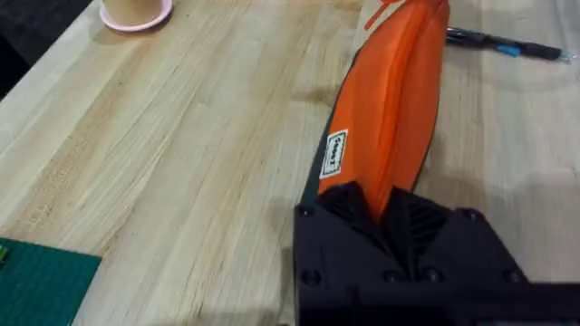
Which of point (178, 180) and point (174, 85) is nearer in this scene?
point (178, 180)

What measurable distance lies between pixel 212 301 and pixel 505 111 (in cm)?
31.1

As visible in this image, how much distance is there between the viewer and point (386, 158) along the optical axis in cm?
18.0

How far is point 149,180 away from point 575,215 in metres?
0.35

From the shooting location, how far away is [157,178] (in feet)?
0.92

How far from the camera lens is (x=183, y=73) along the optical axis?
339 millimetres

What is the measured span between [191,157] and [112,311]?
13.0 cm

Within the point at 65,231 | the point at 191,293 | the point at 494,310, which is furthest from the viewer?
the point at 65,231

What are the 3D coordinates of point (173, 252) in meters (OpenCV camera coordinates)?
(-0.086, 0.065, 0.249)

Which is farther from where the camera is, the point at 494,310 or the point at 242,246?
the point at 242,246

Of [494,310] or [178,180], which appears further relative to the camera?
[178,180]

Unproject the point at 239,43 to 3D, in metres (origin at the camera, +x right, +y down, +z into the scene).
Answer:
(-0.052, -0.134, 0.361)

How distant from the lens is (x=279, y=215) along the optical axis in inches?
10.37

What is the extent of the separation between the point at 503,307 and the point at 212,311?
0.19 meters

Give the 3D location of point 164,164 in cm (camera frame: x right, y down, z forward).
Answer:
(-10.6, -0.2, 28.6)

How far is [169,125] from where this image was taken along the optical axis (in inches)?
12.08

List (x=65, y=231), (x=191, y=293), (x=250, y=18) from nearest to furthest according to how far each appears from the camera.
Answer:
(x=191, y=293) < (x=65, y=231) < (x=250, y=18)

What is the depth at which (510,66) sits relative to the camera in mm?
344

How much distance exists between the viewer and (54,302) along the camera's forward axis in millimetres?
229

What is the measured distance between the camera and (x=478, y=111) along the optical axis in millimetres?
315

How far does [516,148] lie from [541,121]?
0.05m

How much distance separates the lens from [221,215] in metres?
0.26

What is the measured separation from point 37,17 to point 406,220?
7.290 feet
